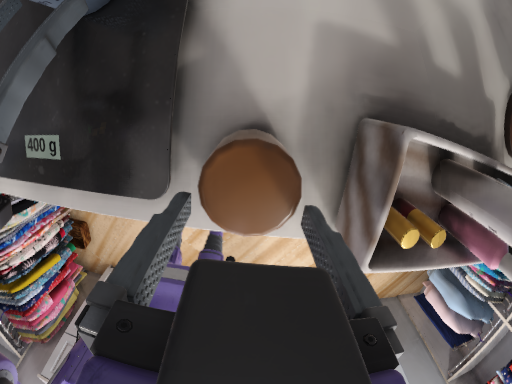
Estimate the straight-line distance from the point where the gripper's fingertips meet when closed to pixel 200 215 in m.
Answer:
0.072

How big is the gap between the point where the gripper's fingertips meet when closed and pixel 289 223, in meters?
0.073

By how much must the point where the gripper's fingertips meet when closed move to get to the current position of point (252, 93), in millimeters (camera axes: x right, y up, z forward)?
(3, 93, 14)

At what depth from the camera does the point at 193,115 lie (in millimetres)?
187

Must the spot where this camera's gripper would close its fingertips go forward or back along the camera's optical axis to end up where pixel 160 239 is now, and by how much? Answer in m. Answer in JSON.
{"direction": "back", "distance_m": 0.063}

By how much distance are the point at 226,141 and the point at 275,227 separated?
69mm

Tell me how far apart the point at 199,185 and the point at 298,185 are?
6.5 cm

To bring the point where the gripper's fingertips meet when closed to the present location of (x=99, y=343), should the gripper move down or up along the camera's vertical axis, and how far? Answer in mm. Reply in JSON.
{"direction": "down", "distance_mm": 25}

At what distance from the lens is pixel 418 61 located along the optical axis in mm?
168

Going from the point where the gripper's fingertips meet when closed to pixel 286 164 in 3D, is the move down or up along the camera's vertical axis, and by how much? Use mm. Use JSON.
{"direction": "up", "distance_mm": 30}

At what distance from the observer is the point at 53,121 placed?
0.157 meters

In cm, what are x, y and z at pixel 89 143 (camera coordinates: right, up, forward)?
(-14.6, 4.2, 16.8)

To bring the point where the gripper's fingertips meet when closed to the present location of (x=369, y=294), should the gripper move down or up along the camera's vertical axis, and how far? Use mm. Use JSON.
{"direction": "down", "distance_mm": 30}

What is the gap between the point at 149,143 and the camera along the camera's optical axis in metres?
0.171

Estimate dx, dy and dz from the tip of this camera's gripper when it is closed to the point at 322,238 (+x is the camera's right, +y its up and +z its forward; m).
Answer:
(0.043, -0.013, -0.043)

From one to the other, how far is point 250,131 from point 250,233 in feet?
0.255

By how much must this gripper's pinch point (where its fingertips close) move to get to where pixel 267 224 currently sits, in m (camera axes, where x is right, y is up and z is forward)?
(0.014, -0.010, -0.006)

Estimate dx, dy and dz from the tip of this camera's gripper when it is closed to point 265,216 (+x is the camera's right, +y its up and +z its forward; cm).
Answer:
(1.3, -0.4, -0.9)

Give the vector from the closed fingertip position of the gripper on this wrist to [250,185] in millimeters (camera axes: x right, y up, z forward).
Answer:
(3, 17, -17)

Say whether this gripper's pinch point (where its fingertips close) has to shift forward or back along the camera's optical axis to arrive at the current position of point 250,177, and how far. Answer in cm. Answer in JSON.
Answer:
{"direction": "back", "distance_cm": 1.9}
